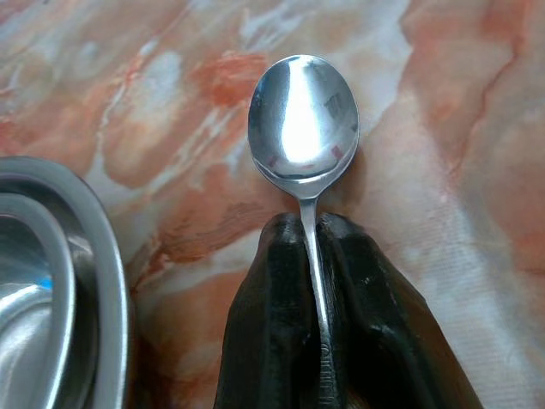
Q: Estimate the camera's range to the spoon located at (304, 128). I need it in cm. Leave out the unit.
A: 10.9
Q: How far away from the viewer does point (189, 182) sit in cm? Leave out the unit.
A: 14.7
Q: Estimate the distance that separates point (342, 372) and the spoon located at (304, 128). I need it in cm. Leave out the unit.
A: 7.1
Q: Point (477, 326) is less than 6 centimeters from camera, true?
A: no
Q: How far off is point (177, 398) from point (138, 228) in cm? Leave out the unit.
A: 7.0
Q: Depth estimate for point (342, 372), please. I need it in cm. Leave out the unit.
A: 6.7
Q: Report the depth value at point (138, 228). I need it in cm. Leave out the unit.
A: 14.5
